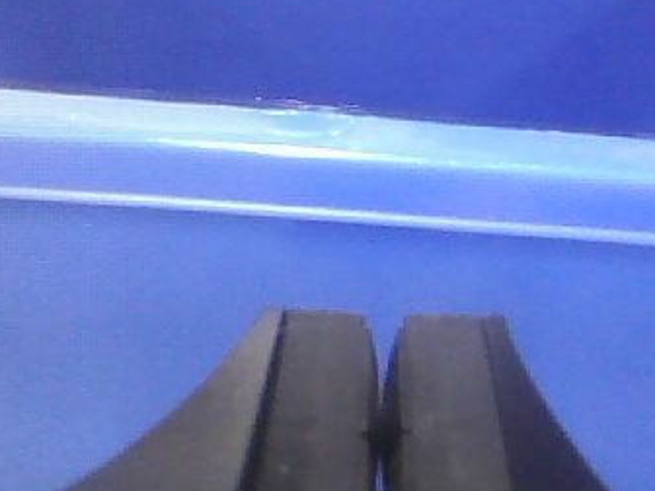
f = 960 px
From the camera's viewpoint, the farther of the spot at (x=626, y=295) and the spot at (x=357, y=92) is the spot at (x=357, y=92).
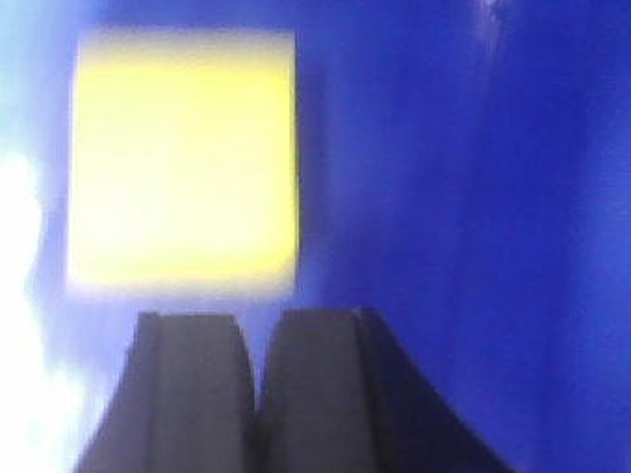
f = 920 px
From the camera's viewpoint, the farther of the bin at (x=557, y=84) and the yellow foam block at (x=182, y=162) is the bin.
